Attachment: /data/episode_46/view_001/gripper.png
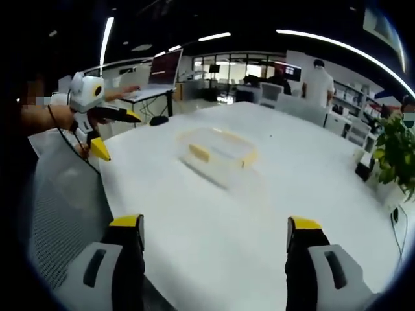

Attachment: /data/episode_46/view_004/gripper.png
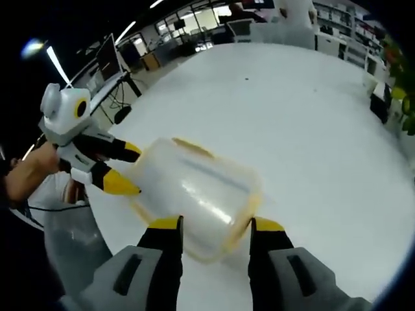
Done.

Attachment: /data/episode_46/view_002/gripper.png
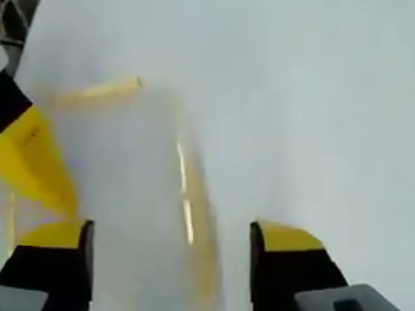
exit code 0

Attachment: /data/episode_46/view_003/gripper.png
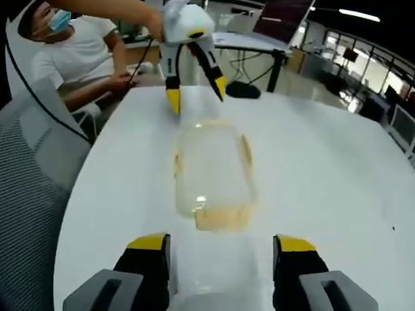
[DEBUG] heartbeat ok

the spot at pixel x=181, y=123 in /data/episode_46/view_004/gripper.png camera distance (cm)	32.2
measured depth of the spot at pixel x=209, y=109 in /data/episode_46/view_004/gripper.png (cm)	31.9
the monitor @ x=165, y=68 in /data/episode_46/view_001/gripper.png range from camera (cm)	66.8
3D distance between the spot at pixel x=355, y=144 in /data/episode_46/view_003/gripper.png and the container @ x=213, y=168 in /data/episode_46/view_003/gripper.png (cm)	42.3
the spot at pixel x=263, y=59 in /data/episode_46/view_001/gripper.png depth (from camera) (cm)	409.2
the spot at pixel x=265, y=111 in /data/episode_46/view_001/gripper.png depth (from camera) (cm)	90.9
